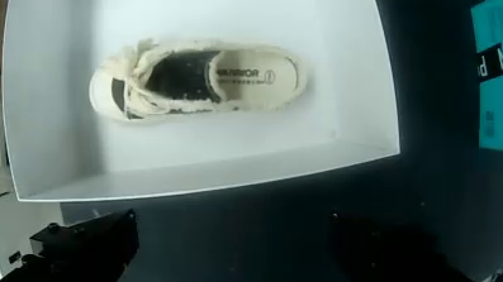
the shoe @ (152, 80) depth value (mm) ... 277
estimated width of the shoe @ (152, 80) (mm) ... 69
